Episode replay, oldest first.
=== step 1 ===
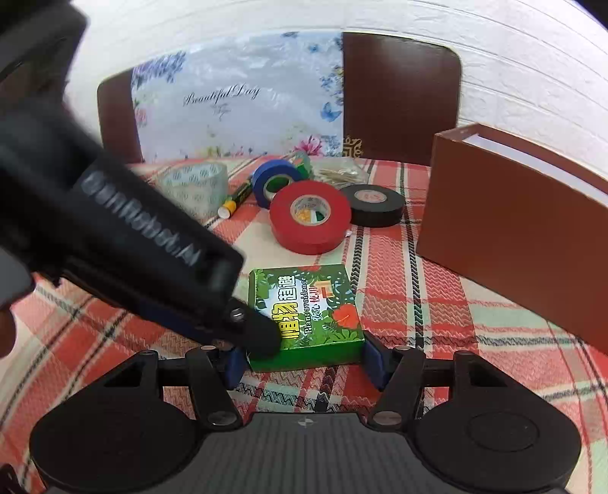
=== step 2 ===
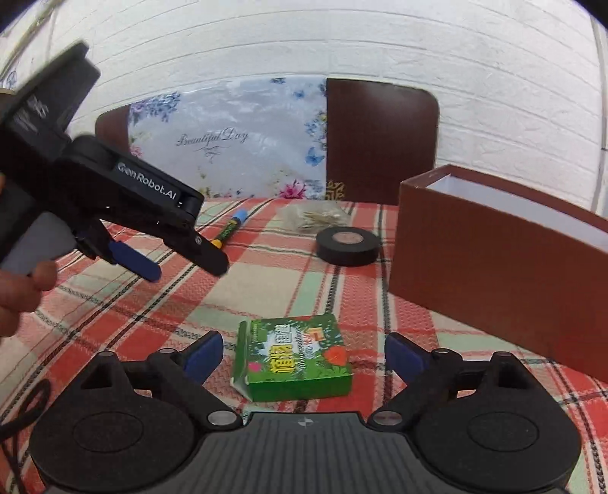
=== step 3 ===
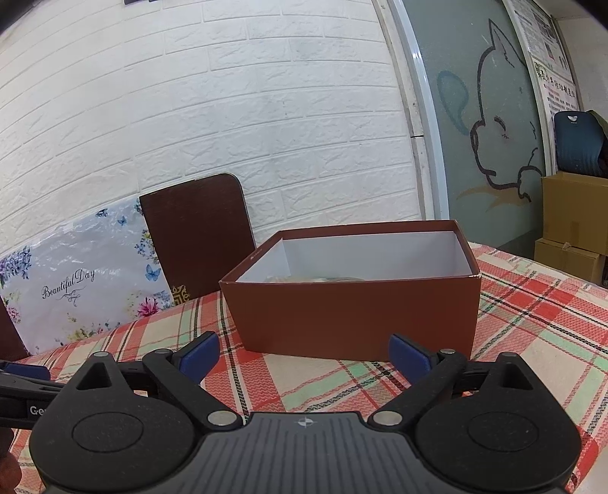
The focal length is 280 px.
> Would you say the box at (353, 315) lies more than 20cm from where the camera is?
yep
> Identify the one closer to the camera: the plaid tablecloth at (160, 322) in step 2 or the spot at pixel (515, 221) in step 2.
the spot at pixel (515, 221) in step 2
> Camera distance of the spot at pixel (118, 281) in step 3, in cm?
48.4cm
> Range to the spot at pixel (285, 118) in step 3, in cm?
55.5cm
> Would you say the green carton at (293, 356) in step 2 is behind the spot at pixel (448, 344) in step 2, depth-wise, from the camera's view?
nope
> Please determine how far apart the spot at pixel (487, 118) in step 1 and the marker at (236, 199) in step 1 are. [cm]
46.5cm
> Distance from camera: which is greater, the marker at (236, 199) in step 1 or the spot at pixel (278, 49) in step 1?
the spot at pixel (278, 49) in step 1
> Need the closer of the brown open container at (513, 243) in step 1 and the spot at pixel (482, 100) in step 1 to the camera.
the brown open container at (513, 243) in step 1
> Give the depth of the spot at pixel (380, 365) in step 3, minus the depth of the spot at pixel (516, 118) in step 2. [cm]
-11.3cm
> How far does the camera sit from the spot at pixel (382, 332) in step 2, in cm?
20.5cm
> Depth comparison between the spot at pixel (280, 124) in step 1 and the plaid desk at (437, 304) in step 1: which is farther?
the spot at pixel (280, 124) in step 1
